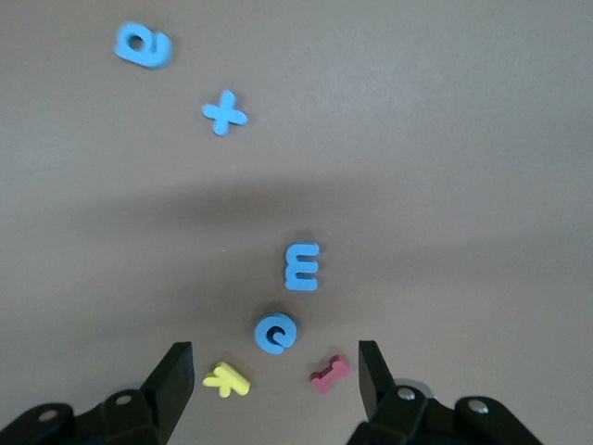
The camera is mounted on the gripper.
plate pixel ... Plate not found.
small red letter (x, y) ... (329,373)
